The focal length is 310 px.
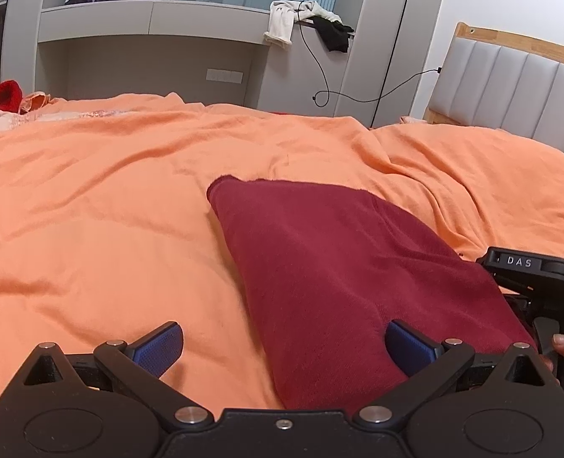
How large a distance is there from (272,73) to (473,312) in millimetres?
1710

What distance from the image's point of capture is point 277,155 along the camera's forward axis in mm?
480

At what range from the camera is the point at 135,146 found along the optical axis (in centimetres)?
39.3

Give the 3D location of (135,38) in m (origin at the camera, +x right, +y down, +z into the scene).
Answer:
(-0.976, -1.285, 1.676)

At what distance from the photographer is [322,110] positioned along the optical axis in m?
1.790

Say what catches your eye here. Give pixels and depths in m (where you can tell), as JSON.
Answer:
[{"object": "orange bedspread", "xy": [91, 218], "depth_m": 0.260}, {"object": "dark red garment", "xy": [334, 278]}]

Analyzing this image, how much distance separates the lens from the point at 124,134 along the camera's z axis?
0.462 m

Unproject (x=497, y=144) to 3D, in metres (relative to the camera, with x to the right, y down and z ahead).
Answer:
(0.430, -0.178, 0.515)

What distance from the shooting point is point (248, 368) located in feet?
0.544

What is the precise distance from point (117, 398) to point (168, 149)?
15.62 inches

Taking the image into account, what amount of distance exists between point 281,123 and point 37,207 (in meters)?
0.471

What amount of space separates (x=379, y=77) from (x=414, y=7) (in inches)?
22.39

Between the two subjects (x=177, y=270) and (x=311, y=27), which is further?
(x=311, y=27)

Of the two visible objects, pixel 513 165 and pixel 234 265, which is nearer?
pixel 234 265

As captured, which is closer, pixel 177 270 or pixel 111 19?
pixel 177 270

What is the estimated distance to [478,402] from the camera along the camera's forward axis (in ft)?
0.183

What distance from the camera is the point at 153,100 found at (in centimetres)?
102.8

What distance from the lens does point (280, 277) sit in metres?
0.187
